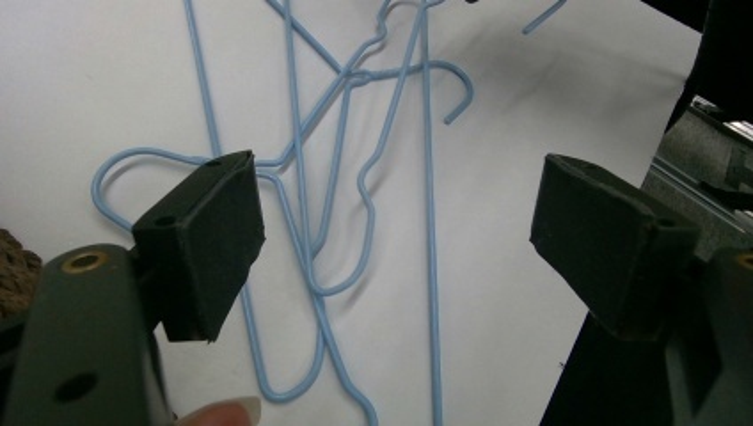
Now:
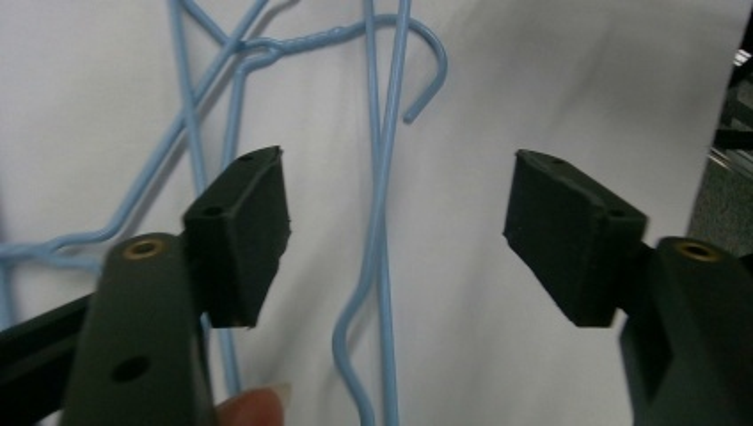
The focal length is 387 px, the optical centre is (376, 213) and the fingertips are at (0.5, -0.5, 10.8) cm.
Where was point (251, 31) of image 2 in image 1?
[355, 65]
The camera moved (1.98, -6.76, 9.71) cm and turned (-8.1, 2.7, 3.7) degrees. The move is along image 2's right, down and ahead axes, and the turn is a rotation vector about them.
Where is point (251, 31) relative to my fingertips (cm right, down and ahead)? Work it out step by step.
Same point in image 1: (355, 65)
Lens distortion: small
Without the rotation = (355, 65) rotated by (8.1, -2.7, -3.7) degrees = (322, 0)
Disparity in x = 322 - 251 = 71 px
Pixels from centre = 322 - 376 = -54 px
Depth = (focal length * move right - pixels from centre * move ahead) / disparity = (387 * 1.98 - (-54) * 9.71) / 71 = (766.26 - (-524.34)) / 71 = 1290.6 / 71 = 18.2 cm
Right of the camera = (x - centre x) * depth / focal length = (251 - 376) * 18.2 / 387 = -5.9 cm
Down from the camera = (y - centre y) * depth / focal length = (31 - 213) * 18.2 / 387 = -8.6 cm
From the fingertips = (right, down, depth) - fingertips = (-5.9, -8.6, 18.2) - (0.5, -0.5, 10.8) = (-6.4, -8.1, 7.4) cm
If I closed now, would that point be between the fingertips? no
